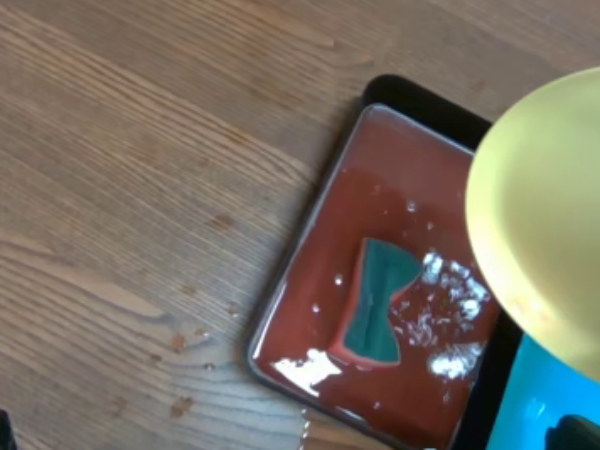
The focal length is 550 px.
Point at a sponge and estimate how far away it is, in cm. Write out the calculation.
Position in the image: (364, 346)
Endpoints: (360, 367), (398, 246)
Size in pixels = sqrt((398 - 360)**2 + (367 - 246)**2) = 127 px
Physical size ~ 9.6 cm
Depth = focal length * physical size / size in pixels = 550 * 9.6 / 127 = 41.6 cm
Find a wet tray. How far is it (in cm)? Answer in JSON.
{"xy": [405, 380], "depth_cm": 42.2}
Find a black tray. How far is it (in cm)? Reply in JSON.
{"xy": [393, 93], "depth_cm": 45.9}
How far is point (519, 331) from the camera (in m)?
0.429
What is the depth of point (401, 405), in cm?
41.7
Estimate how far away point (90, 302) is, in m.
0.405
